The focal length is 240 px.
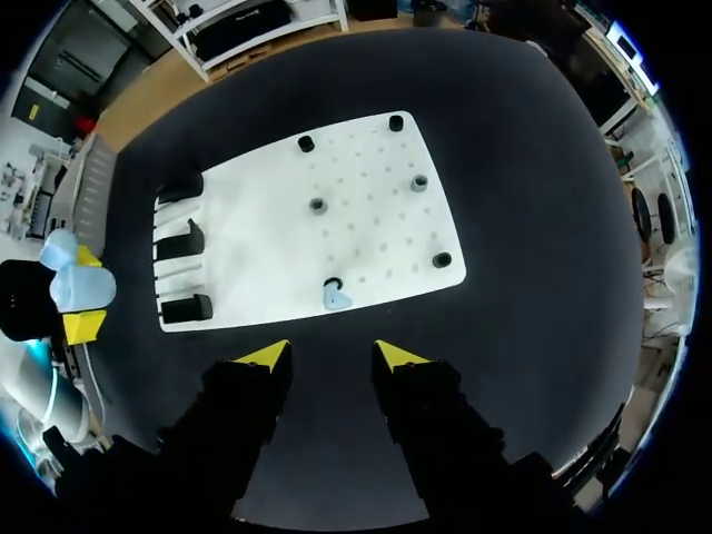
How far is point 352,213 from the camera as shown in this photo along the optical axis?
0.586 ft

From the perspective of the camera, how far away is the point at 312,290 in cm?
17.7

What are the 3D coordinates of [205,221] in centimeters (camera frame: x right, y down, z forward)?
(-13.0, -3.6, 19.7)

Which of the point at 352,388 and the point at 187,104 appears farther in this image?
the point at 187,104

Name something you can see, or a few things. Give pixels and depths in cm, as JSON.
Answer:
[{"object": "small blue earbud", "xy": [337, 296], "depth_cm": 14.1}, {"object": "white board", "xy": [367, 224], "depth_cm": 17.6}]

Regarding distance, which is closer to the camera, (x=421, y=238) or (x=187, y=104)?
(x=421, y=238)

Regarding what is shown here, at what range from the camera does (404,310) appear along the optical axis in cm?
17.0

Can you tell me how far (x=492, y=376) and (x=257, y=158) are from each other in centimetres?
28.8

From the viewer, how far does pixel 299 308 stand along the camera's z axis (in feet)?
0.580

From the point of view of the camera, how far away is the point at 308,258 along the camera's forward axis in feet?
0.588

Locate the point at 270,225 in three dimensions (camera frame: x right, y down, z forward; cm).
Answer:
(-5.8, -2.8, 18.7)

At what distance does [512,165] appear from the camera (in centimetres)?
16.8

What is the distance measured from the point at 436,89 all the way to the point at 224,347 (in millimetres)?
335

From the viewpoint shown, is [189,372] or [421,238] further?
[189,372]

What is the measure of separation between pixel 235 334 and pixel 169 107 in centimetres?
37.9

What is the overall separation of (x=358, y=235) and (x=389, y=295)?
50 mm

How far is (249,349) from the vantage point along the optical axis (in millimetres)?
183

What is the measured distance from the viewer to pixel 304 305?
0.579ft
